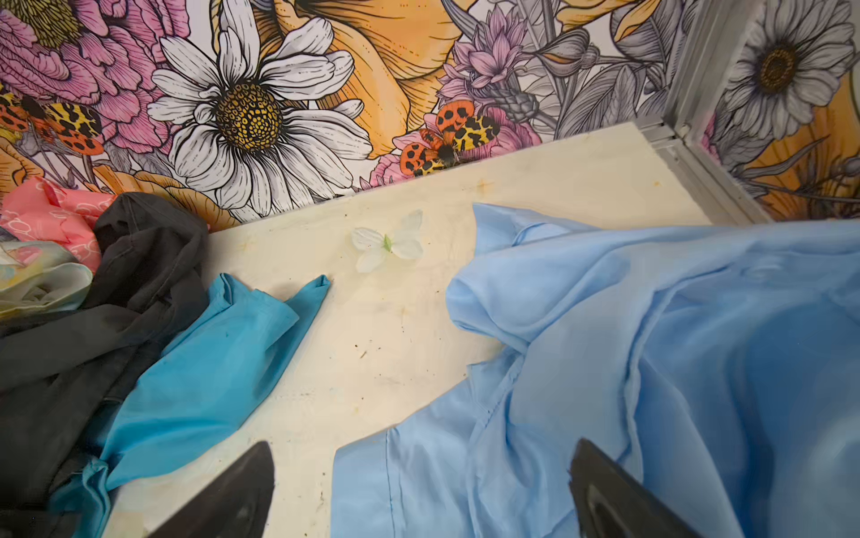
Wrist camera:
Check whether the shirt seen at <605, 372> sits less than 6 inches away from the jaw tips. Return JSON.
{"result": true}
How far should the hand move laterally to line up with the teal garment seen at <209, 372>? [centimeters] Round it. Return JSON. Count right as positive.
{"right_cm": -22}
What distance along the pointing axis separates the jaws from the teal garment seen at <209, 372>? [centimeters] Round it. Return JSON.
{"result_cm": 18}
